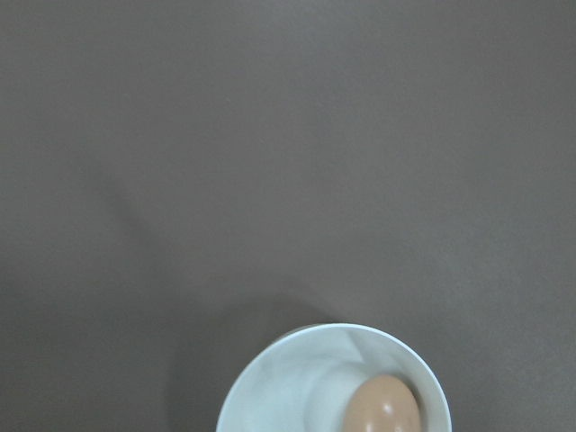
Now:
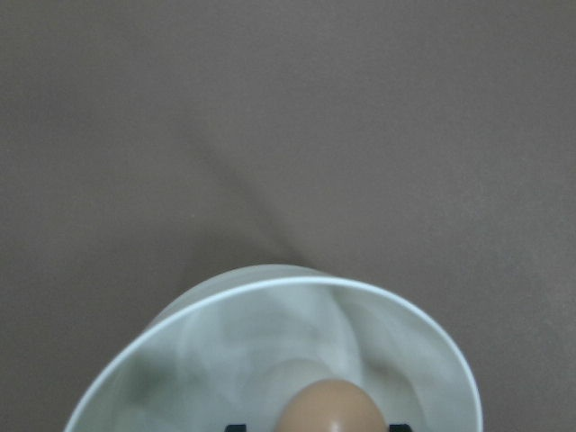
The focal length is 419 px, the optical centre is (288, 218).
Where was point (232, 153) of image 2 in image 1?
[317, 252]
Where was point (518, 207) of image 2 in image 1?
[490, 293]
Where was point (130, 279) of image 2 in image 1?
[248, 329]
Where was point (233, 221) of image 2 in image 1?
[314, 295]
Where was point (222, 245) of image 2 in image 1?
[307, 309]
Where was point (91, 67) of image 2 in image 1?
[236, 198]
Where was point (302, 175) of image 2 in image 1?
[358, 267]
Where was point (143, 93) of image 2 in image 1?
[266, 214]
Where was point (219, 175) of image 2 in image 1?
[307, 266]
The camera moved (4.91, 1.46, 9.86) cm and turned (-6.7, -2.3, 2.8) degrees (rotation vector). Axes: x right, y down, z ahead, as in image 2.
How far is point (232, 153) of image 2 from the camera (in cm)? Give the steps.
Match in image 1: (317, 252)
Lens distortion: small
Without the rotation = (317, 252) rotated by (6.7, 2.3, -2.8) degrees = (334, 201)
Shift in x = 334 - 232 = 102 px
Pixels from centre = 334 - 288 = 46 px
Depth = (focal length * move right - pixels from centre * move ahead) / shift = (419 * 4.91 - 46 * 9.86) / 102 = (2057.29 - 453.56) / 102 = 1603.73 / 102 = 15.7 cm
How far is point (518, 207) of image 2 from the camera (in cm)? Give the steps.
Match in image 1: (490, 293)
Lens distortion: small
Without the rotation = (490, 293) rotated by (6.7, 2.3, -2.8) degrees = (511, 234)
Shift in y = 234 - 207 = 27 px
Pixels from centre = 234 - 218 = 16 px
Depth = (focal length * move down - pixels from centre * move ahead) / shift = (419 * 1.46 - 16 * 9.86) / 27 = (611.74 - 157.76) / 27 = 453.98 / 27 = 16.8 cm
